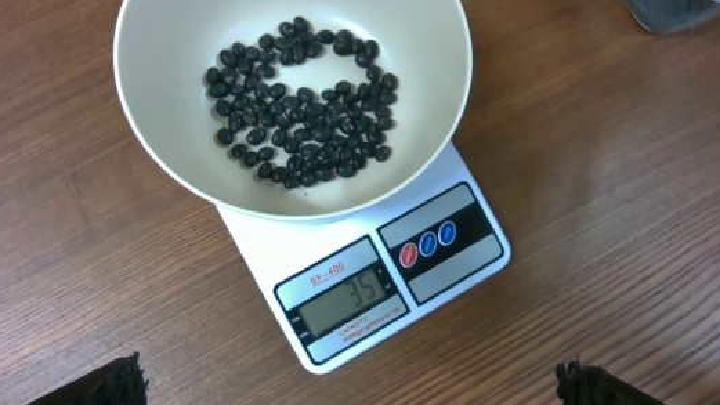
In this image, the white bowl at (188,15) sits on the gripper's left.
The sideways correction needed to align the end effector with the display at (351,296) is 0.7 centimeters to the left.
To face the white bowl at (188,15) head-on, the arm should shift in its camera frame up.
Counting only the direction the gripper points, the white bowl at (188,15) is ahead of the jaw tips by 20.2 centimeters.
Projected onto the approach axis, the distance from the fingertips to the display at (351,296) comes to 16.0 centimeters.
